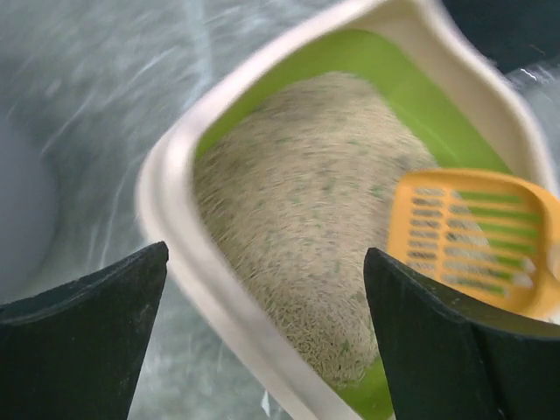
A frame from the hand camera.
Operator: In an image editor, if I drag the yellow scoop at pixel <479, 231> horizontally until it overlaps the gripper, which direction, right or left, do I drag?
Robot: Left
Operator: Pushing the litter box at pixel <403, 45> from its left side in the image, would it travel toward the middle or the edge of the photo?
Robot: The edge
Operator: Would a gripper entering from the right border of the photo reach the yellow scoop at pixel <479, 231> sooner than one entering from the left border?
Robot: Yes
